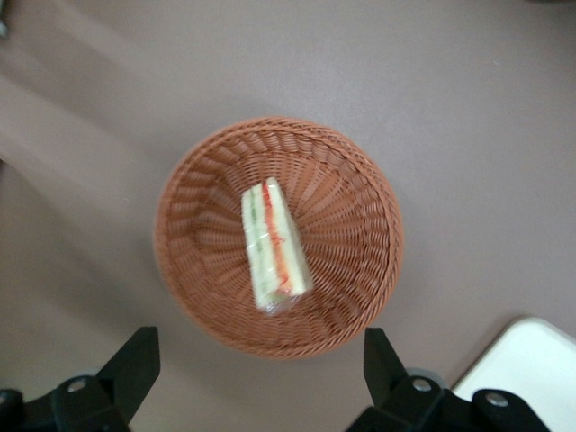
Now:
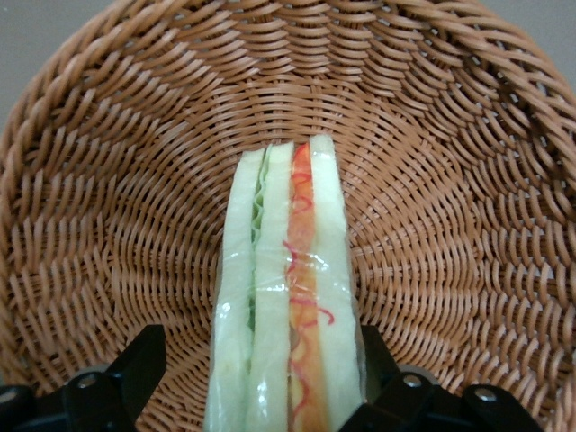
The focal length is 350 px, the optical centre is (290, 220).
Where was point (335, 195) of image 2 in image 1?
[278, 200]
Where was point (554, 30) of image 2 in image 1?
[359, 100]
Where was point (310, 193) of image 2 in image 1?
[270, 201]
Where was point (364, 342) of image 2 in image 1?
on the gripper
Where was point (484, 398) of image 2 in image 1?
on the gripper
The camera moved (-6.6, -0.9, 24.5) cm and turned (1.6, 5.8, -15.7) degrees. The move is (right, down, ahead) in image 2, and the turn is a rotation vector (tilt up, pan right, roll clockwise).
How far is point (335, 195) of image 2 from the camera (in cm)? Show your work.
Match in image 1: (278, 200)
Lens distortion: small
Corrected for the turn = (278, 200) rotated by (-1.6, -5.8, 15.7) degrees = (247, 202)
Shift in x = 247 − 335 = -88 px
Pixels from centre = 247 − 290 = -43 px
Depth = (focal length × move right − pixels from centre × move ahead) ÷ shift = (350 × (-6.6) − (-43) × 24.5) ÷ (-88) = (-2310 − (-1053.5)) ÷ (-88) = -1256.5 ÷ (-88) = 14.3 cm
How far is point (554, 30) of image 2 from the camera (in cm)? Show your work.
Match in image 1: (359, 100)
Lens distortion: small
Corrected for the turn = (359, 100) rotated by (-1.6, -5.8, 15.7) degrees = (350, 131)
Shift in x = 350 − 554 = -204 px
Pixels from centre = 350 − 290 = 60 px
Depth = (focal length × move right − pixels from centre × move ahead) ÷ shift = (350 × (-6.6) − 60 × 24.5) ÷ (-204) = (-2310 − 1470) ÷ (-204) = -3780 ÷ (-204) = 18.5 cm
